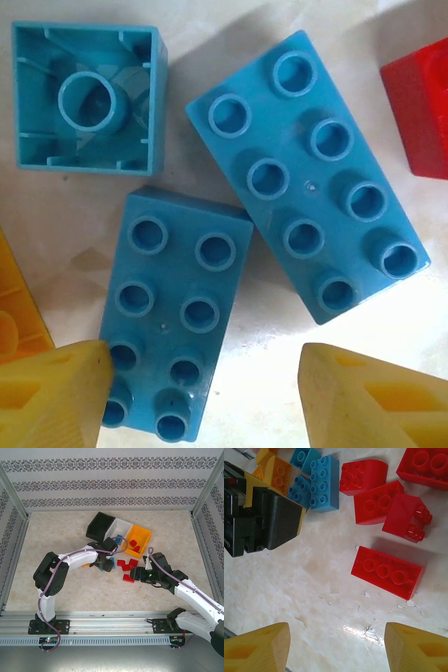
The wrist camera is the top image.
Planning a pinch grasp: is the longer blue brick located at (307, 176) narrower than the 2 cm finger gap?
no
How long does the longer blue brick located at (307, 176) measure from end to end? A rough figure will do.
approximately 6 cm
